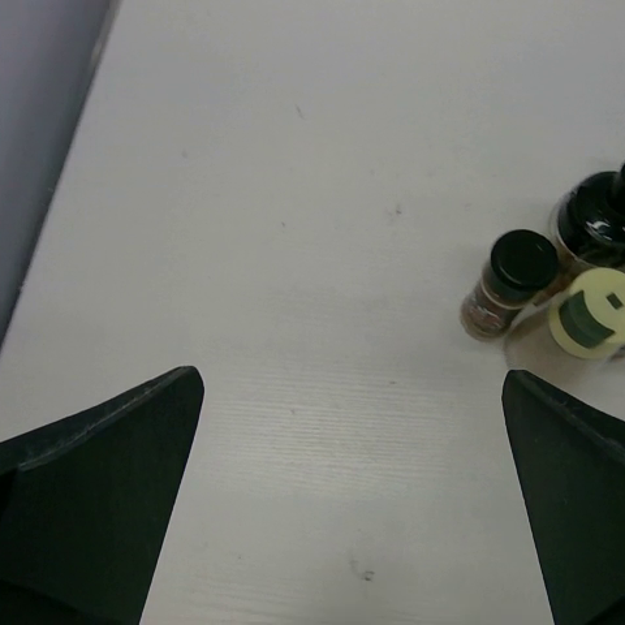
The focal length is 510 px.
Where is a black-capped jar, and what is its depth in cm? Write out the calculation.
Location: (522, 266)
Endpoints: (485, 265), (527, 304)
Size in pixels = √((527 - 485)² + (304 - 265)²) = 57 px
Actual size ≈ 3.5 cm
Depth = focal length × actual size / size in pixels = 510 × 3.5 / 57 = 31.3 cm
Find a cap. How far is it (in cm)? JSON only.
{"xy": [600, 315], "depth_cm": 28.0}
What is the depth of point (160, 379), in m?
0.128
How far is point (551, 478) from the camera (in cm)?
11.2
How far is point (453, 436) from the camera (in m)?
0.362
